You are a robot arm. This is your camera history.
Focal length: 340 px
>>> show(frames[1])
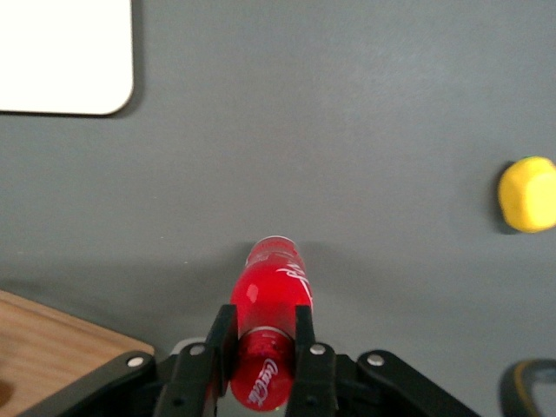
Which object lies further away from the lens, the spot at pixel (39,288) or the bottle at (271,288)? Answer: The spot at pixel (39,288).
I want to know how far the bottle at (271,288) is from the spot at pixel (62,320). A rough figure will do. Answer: 12 inches.
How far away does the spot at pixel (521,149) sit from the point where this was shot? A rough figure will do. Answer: 15 inches.
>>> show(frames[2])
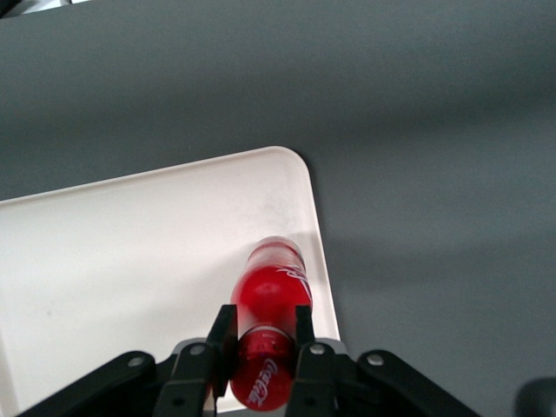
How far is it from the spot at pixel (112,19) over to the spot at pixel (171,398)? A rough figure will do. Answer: 15 inches.
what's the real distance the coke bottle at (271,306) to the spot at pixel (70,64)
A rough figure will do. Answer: 13 inches.
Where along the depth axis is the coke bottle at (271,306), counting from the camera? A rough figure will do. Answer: 7 inches.
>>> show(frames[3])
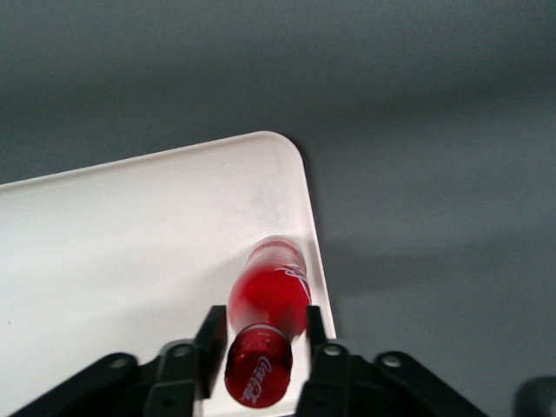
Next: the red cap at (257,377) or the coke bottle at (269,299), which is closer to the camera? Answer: The red cap.
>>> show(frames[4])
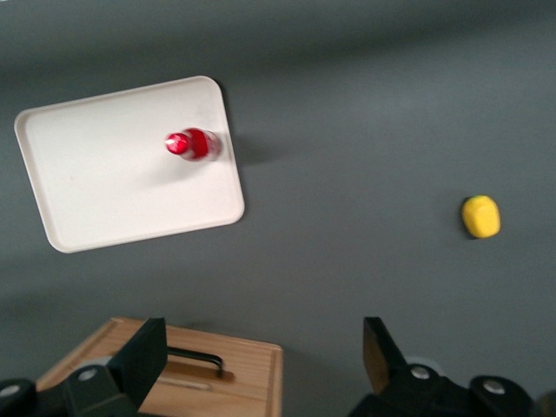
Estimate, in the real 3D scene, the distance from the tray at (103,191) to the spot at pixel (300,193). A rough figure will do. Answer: 14 inches.
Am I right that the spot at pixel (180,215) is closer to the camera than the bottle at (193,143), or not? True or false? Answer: False.
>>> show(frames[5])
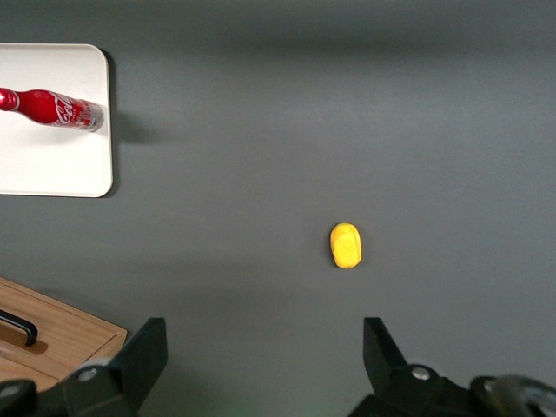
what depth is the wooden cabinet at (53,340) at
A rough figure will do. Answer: 22 inches.
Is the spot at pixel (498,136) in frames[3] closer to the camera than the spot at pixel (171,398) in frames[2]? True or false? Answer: False.
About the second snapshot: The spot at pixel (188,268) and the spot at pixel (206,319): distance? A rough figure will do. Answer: 2 inches.
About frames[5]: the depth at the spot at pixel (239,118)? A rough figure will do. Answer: 23 inches.
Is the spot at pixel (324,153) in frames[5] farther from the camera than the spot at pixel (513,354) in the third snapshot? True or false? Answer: True.
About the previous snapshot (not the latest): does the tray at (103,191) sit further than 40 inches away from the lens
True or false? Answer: False.
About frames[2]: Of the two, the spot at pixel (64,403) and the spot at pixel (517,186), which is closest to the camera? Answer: The spot at pixel (64,403).
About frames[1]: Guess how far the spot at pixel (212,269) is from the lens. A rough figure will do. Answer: 15 inches.
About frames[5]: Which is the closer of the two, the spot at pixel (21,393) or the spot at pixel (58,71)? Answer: The spot at pixel (21,393).
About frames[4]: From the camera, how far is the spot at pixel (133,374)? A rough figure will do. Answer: 4 inches.
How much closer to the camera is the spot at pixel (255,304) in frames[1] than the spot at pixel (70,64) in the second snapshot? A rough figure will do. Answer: 6 inches.
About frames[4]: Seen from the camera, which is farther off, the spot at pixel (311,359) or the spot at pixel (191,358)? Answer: The spot at pixel (311,359).
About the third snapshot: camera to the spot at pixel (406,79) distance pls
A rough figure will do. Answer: 12 inches.
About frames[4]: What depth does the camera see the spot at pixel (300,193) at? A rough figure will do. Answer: 24 inches.
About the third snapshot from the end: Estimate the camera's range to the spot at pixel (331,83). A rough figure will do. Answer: 12 inches.
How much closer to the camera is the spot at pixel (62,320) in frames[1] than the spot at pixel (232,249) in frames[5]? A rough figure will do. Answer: 10 inches.
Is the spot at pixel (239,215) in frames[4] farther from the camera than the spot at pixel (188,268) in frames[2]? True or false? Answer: True.
